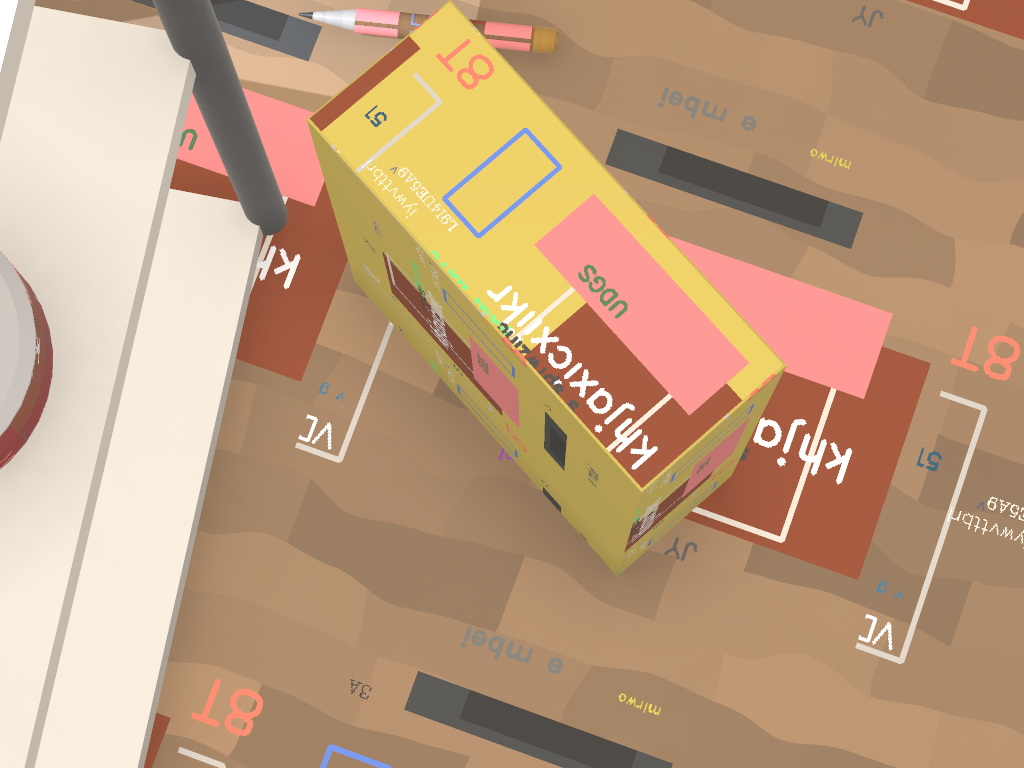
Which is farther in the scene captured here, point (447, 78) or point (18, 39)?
point (447, 78)

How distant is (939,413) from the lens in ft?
3.167

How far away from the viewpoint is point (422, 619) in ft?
3.120

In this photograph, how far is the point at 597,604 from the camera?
95.2cm

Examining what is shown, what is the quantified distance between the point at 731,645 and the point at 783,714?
0.033m

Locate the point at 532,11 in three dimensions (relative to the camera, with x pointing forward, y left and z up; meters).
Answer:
(0.999, -0.008, 0.152)

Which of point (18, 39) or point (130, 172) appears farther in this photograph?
point (130, 172)

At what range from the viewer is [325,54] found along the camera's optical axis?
0.996m

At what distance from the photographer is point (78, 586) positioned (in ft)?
3.085

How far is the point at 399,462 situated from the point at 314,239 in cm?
9.7

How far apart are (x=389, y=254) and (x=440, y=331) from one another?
4.5 centimetres

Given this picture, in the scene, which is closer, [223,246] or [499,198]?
[499,198]

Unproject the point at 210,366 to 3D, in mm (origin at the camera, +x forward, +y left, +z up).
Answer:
(957, 118, 7)

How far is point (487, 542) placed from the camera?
3.139 ft

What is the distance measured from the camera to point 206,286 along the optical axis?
963 mm

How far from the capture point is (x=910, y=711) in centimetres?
94.3

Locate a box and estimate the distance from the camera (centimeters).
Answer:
(539, 287), 75.5 centimeters

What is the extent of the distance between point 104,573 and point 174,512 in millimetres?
35
